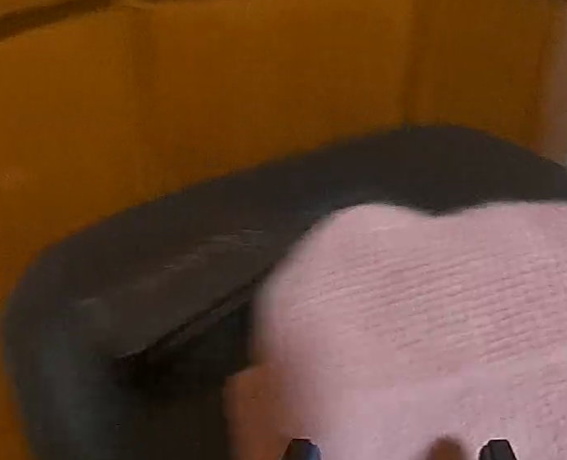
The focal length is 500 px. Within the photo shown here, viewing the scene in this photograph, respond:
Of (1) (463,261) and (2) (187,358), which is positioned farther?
(2) (187,358)

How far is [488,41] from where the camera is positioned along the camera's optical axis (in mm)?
716

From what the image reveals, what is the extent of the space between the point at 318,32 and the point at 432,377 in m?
0.463

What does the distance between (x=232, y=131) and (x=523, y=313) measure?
42.1cm

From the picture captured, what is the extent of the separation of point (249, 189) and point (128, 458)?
0.276 meters

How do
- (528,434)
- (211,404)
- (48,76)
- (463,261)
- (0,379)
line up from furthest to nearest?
(0,379) > (48,76) > (211,404) > (463,261) > (528,434)

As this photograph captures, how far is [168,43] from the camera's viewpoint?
1.362 ft

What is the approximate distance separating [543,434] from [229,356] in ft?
0.634

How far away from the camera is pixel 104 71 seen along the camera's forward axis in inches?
15.36

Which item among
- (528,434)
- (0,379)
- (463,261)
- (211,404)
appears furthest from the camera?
(0,379)

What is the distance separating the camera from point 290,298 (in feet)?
0.523

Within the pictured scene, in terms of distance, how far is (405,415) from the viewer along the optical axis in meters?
0.122

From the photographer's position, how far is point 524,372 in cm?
11.9

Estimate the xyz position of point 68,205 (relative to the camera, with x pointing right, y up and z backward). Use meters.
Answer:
(-0.195, 0.028, -0.425)

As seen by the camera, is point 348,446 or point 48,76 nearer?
point 348,446

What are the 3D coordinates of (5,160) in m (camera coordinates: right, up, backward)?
(-0.230, 0.065, -0.365)

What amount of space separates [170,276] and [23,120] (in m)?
0.202

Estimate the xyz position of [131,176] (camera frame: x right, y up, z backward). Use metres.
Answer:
(-0.144, 0.053, -0.458)

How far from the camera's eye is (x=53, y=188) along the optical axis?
0.409 m

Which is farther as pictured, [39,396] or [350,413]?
[39,396]

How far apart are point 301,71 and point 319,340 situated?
435 mm

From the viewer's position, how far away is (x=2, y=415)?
47.3cm

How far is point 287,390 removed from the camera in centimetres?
14.2
